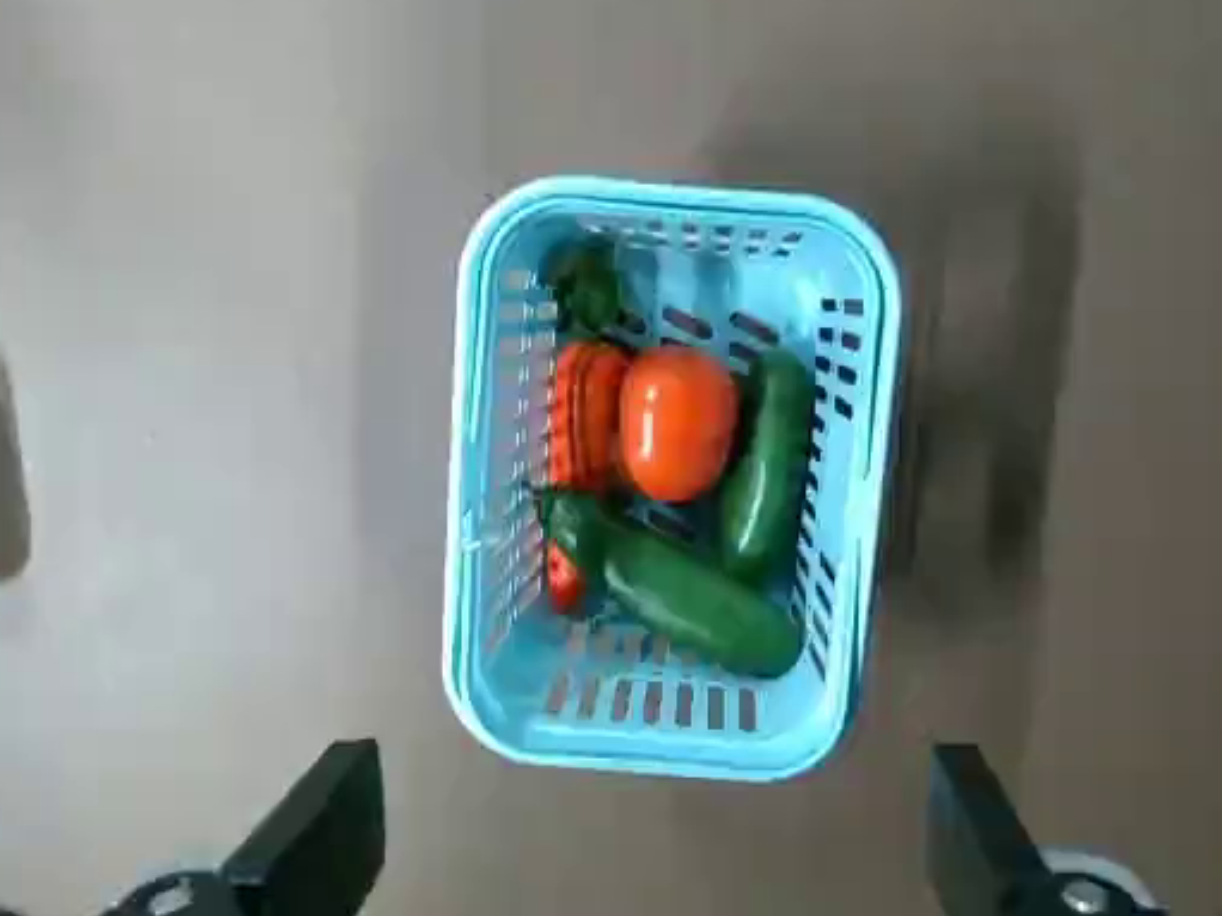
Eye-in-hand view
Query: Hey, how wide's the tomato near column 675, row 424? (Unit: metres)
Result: Approximately 0.066 m.
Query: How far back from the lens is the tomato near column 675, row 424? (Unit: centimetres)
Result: The depth is 50.2 cm.
